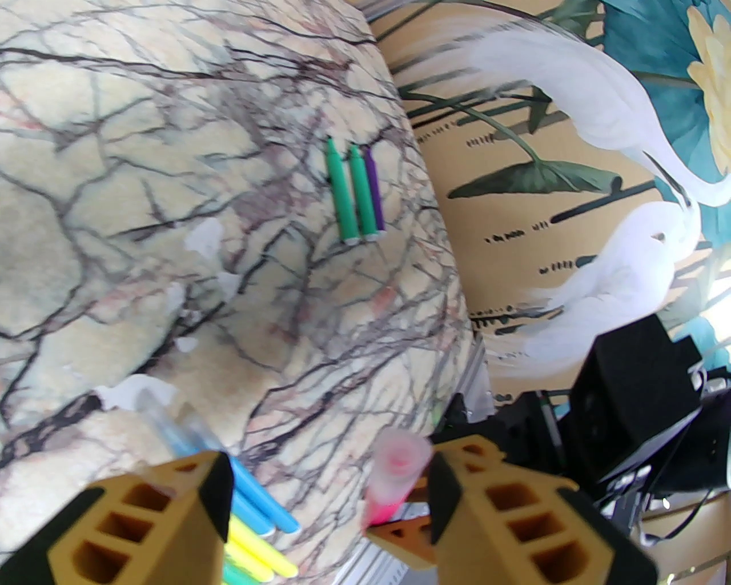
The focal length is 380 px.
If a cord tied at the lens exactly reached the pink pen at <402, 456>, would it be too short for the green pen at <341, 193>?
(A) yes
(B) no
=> (A)
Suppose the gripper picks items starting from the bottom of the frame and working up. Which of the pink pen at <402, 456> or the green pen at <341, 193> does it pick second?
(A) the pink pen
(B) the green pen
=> (B)
